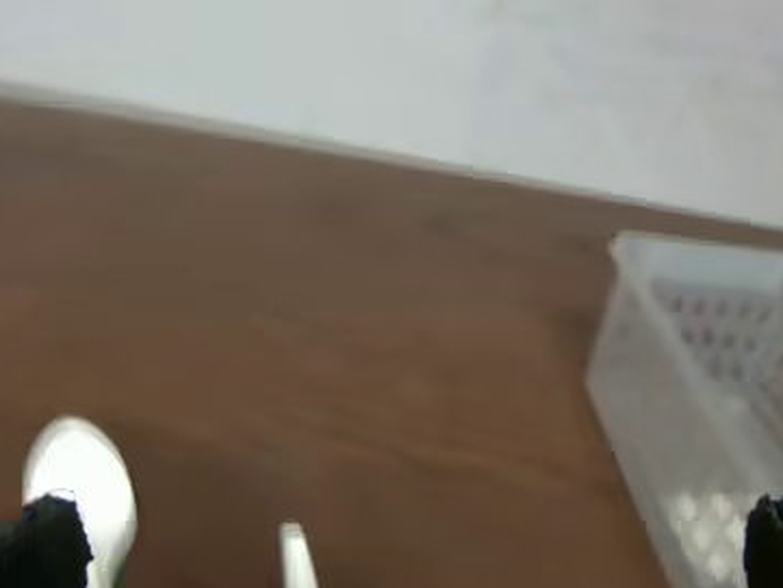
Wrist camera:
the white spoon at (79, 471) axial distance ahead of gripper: 0.150 metres
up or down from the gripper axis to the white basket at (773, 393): down
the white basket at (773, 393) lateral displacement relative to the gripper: 0.195 metres right
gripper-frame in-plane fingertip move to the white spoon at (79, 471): 0.133 metres left; 0.119 metres down
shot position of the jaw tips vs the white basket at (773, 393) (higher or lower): lower
